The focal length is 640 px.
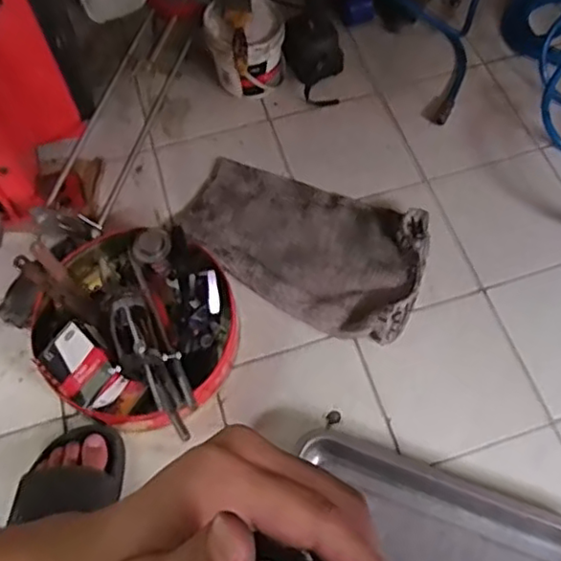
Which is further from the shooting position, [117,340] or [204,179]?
[204,179]

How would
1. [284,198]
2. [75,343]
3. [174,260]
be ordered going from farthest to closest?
[284,198] > [174,260] > [75,343]

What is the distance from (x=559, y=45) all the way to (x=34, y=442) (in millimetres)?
1054

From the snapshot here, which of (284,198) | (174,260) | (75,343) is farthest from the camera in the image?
(284,198)

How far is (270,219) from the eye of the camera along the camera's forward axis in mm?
962

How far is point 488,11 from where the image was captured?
115.5 centimetres

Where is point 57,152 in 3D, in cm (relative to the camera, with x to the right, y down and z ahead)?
(-37.5, -21.6, 107.9)

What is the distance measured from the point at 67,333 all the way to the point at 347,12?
2.492ft

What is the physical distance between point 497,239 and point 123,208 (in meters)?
0.569

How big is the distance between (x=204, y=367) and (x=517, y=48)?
0.790m

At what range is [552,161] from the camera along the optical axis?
100.0 cm

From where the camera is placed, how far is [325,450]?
2.572 feet

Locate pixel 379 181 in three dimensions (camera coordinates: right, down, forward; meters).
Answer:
(0.157, -0.157, 1.004)

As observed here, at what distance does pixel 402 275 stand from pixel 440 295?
60 mm

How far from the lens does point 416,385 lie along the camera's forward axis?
0.853 m

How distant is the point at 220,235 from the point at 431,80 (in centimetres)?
46.4

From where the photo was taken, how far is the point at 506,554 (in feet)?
2.461

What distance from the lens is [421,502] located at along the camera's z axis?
79.3cm

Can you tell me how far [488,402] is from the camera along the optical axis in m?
0.818

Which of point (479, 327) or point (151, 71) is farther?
point (151, 71)

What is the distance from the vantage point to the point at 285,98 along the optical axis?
108.3 cm

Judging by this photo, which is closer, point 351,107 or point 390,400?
point 390,400

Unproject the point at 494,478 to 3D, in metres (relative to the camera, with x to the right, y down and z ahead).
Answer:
(0.256, 0.235, 0.779)
